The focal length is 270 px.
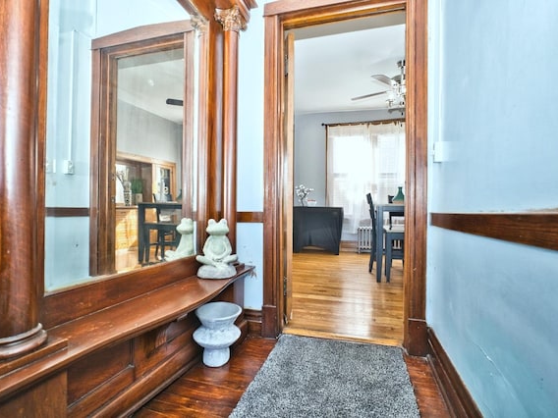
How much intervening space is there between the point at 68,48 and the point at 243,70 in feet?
3.62

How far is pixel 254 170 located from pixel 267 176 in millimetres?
116

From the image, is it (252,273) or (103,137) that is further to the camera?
(252,273)

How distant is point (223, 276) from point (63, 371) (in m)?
0.82

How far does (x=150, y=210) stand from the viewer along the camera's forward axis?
143 centimetres

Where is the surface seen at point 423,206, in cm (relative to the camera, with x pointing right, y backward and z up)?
(86, -158, 1)

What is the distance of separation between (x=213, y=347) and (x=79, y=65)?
1392 millimetres

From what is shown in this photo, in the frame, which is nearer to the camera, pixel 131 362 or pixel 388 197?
pixel 131 362

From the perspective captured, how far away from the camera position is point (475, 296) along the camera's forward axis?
941 mm

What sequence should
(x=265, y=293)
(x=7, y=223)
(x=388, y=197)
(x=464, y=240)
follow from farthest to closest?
(x=388, y=197), (x=265, y=293), (x=464, y=240), (x=7, y=223)

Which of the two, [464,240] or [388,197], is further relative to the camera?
[388,197]

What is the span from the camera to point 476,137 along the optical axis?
3.17ft

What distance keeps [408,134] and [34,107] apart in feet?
5.51

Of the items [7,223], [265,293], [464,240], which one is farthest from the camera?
[265,293]

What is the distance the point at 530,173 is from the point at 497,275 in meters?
0.33

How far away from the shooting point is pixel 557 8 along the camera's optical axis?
0.55m

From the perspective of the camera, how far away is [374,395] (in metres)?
1.21

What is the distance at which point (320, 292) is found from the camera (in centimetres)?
270

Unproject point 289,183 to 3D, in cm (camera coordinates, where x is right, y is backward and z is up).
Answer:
(8, -195, 18)

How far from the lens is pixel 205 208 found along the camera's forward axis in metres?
1.74

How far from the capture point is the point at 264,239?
1.86 meters

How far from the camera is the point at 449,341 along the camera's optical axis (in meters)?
1.22

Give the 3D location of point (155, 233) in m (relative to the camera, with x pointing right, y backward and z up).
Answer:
(-0.64, -1.45, -0.12)
